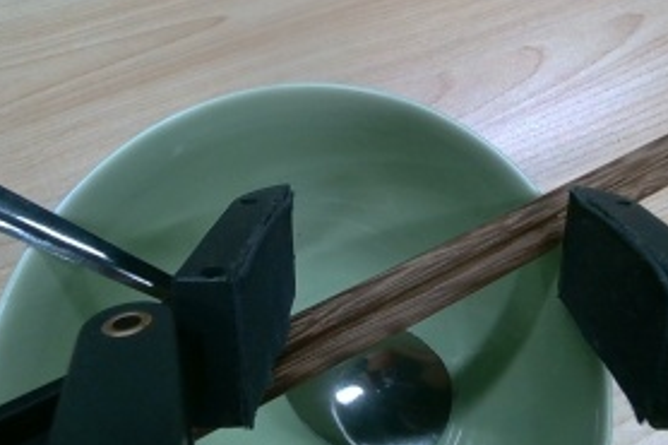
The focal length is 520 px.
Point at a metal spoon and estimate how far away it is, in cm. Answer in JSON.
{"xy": [390, 400], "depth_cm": 13.1}
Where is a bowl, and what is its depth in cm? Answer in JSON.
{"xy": [373, 162], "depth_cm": 13.6}
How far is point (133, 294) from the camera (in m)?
0.128
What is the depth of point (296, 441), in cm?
14.8
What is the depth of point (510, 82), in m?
0.208
